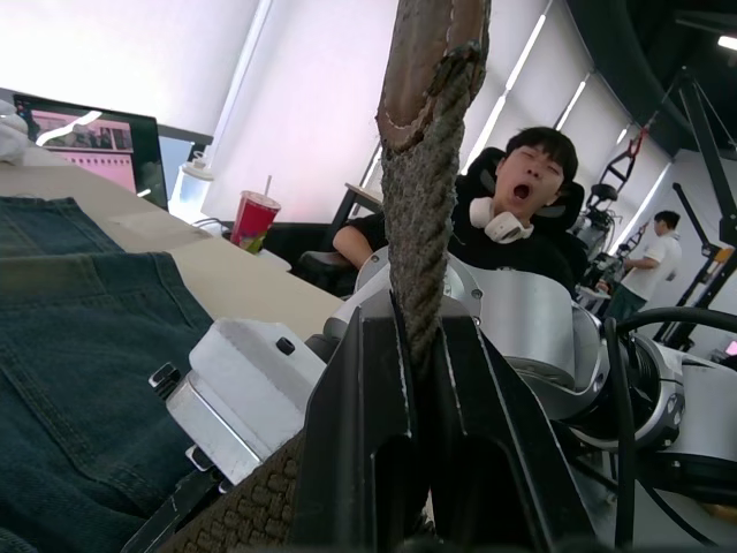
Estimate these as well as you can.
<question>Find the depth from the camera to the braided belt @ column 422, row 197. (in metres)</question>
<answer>About 0.069 metres.</answer>
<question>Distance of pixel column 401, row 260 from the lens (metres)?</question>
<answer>0.075 metres, roughly.</answer>
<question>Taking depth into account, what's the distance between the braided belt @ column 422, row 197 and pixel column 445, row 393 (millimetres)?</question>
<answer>Somewhere around 29 millimetres.</answer>
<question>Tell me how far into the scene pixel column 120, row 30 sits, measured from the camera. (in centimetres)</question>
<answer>Maybe 96.7 centimetres.</answer>
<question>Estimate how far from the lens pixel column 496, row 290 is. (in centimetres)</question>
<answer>Somewhere near 24.0 centimetres.</answer>
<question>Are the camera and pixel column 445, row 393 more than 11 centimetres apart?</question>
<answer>no</answer>
